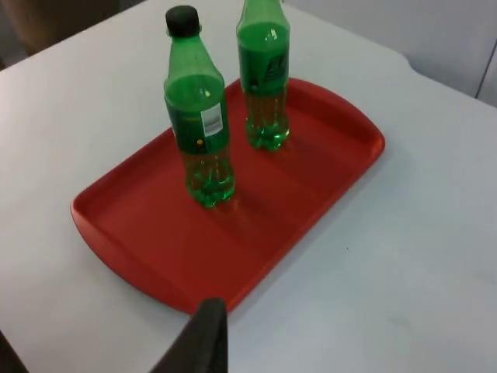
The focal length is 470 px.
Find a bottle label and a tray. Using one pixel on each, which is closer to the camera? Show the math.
Bottle label: pixel (200, 131), depth ~ 49.1 cm
Tray: pixel (185, 252), depth ~ 54.6 cm
Compare the depths: 49.1 < 54.6
Closer: bottle label
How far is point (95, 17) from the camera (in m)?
1.459
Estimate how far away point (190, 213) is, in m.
0.584
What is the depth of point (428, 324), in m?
0.475
